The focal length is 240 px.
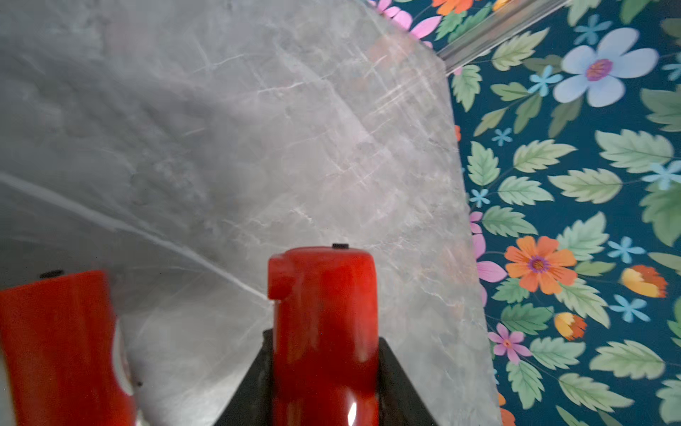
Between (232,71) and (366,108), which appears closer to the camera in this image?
(232,71)

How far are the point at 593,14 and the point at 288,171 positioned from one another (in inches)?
18.29

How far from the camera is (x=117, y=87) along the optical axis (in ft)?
0.43

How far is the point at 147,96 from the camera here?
0.14 meters

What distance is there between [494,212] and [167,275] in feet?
1.56

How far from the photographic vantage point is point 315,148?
0.694ft

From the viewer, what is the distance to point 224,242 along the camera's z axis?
0.15 metres

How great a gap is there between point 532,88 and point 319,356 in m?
0.49

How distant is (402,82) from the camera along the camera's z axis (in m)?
0.32

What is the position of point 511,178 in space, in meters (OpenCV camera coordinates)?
(0.303, -0.055, 0.395)

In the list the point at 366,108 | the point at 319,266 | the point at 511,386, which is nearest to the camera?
the point at 319,266

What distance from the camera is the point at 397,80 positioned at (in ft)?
1.03

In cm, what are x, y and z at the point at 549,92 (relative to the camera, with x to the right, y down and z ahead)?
(33.0, -17.1, 35.6)

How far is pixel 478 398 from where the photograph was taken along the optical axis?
1.091ft

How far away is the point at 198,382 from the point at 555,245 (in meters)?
0.48

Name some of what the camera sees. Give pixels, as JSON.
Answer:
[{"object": "small black nub", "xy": [339, 246]}]

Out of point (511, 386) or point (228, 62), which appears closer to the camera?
point (228, 62)

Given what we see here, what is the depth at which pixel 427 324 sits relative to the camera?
0.28 meters
